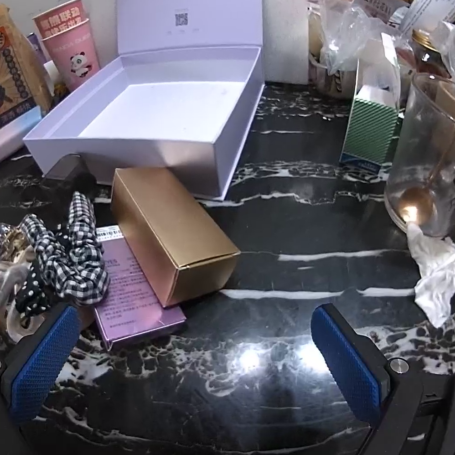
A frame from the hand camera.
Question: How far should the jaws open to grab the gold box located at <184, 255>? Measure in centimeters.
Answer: About 5.5 centimetres, judging by the image.

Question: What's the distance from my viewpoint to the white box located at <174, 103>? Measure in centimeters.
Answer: The depth is 34.9 centimetres.

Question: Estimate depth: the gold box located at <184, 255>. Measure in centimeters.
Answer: About 15.0 centimetres from the camera.

